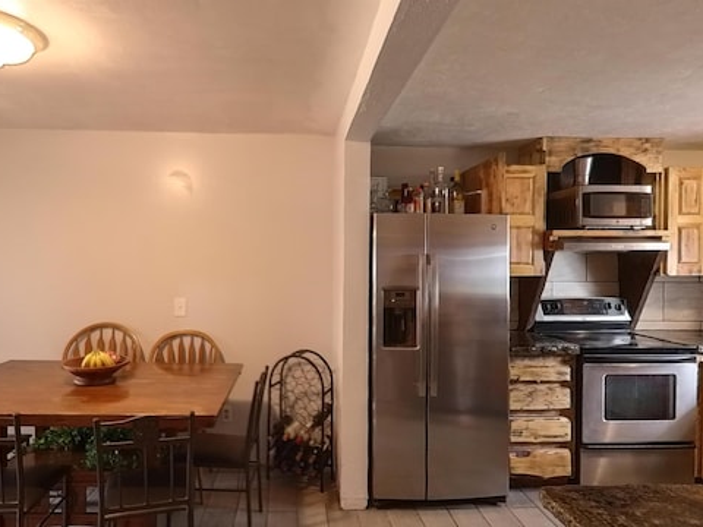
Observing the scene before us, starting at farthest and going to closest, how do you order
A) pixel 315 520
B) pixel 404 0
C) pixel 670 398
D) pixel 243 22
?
pixel 670 398, pixel 315 520, pixel 243 22, pixel 404 0

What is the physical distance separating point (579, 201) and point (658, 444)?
1.55 meters

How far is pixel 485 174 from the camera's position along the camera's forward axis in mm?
3710

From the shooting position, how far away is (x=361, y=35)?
2052 mm

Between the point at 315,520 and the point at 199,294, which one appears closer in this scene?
the point at 315,520

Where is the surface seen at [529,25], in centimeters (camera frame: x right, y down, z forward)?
(62, -84, 199)

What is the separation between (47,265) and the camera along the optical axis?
3.54 meters

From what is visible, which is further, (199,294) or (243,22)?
(199,294)

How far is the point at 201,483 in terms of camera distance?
3350 millimetres

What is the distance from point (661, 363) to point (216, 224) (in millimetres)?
2917

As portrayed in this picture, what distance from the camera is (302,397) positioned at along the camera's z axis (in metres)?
3.69

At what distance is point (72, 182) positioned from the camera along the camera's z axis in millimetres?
3547

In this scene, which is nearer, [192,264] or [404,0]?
[404,0]

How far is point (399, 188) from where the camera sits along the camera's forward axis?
3.83 m

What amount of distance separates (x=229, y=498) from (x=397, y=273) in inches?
64.8

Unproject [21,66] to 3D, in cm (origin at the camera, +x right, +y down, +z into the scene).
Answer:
(-149, -89, 237)

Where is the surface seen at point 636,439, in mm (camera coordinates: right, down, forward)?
(1708, 1064, 3462)

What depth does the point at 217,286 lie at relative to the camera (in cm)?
367

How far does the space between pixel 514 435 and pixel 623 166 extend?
6.47 ft

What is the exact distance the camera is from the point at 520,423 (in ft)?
11.2

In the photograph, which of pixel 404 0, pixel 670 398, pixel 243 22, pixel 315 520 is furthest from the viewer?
pixel 670 398

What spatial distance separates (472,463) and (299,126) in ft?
7.46

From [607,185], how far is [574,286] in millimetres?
746
